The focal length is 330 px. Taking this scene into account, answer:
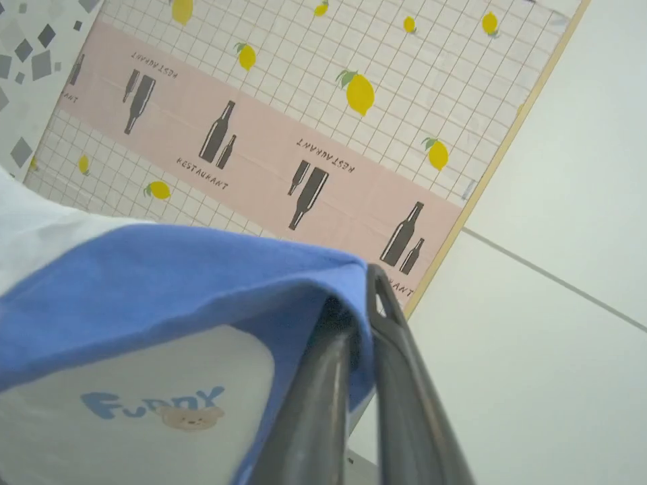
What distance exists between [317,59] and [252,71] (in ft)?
0.628

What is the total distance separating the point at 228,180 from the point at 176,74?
14.21 inches

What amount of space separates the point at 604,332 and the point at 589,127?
56.8cm

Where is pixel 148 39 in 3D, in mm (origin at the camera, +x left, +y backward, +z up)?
(529, -1025, 616)

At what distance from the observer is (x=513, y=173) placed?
0.897m

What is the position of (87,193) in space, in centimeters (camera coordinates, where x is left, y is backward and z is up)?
(73.3, -107.6, 15.3)

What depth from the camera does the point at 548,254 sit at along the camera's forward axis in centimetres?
88.5

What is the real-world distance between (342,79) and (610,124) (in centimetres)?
74.8

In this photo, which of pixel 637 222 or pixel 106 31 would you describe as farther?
pixel 106 31

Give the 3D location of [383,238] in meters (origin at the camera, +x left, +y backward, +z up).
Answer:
(-0.164, -0.906, 0.012)

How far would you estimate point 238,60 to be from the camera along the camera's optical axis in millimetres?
977

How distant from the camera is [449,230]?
0.878 metres

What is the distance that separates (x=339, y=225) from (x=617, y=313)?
80.5cm

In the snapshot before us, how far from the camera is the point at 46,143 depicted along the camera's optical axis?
1110 millimetres

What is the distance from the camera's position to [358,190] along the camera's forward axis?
0.911 meters

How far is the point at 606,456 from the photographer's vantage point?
0.855m

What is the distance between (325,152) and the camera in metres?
0.927

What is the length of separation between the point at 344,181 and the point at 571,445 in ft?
3.229

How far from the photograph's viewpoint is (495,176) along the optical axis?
90.7 centimetres
